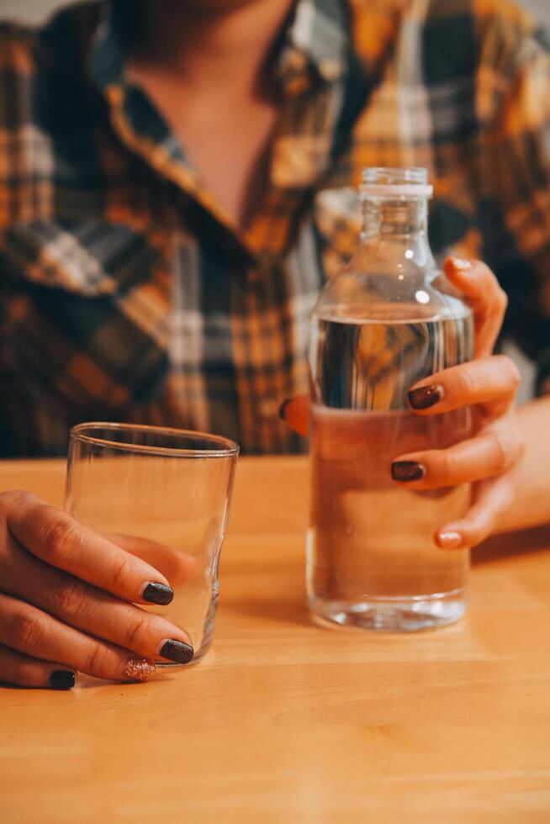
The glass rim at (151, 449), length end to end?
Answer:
About 69mm
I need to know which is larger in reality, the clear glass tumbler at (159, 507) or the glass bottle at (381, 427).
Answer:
The glass bottle
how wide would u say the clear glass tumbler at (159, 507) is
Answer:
About 59mm
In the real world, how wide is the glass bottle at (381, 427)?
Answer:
About 68mm
